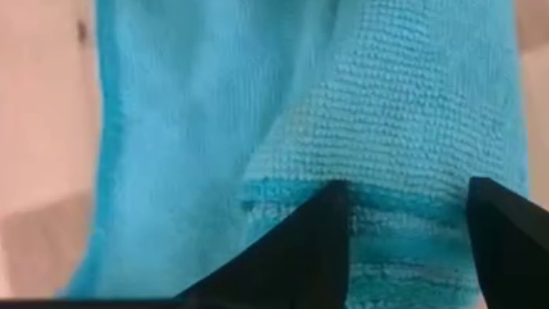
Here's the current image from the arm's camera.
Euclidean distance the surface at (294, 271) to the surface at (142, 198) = 95 millimetres
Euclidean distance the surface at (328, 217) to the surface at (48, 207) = 108 millimetres
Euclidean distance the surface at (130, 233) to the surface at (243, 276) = 94 millimetres
